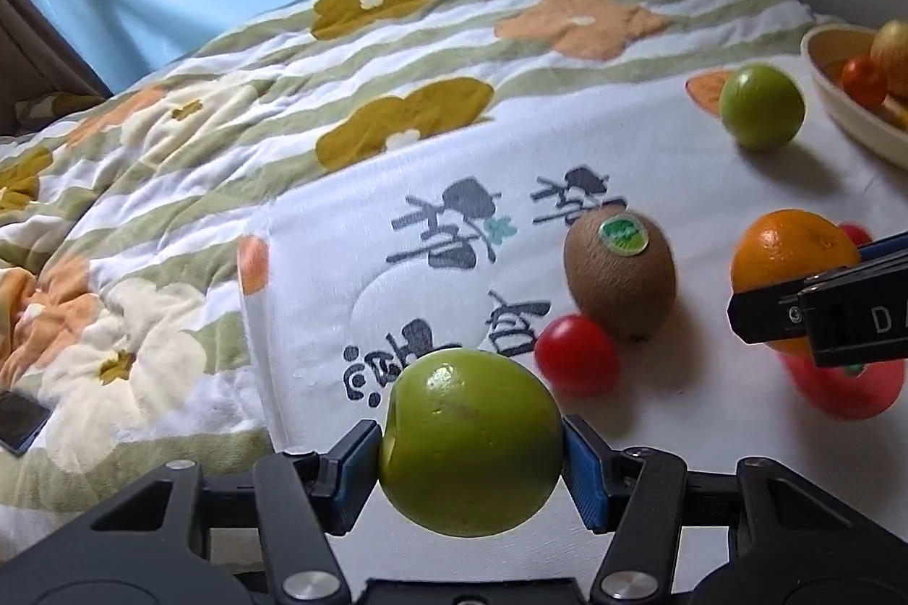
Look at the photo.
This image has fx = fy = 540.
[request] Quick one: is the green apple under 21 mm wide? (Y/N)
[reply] N
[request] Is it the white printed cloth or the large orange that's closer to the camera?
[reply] large orange
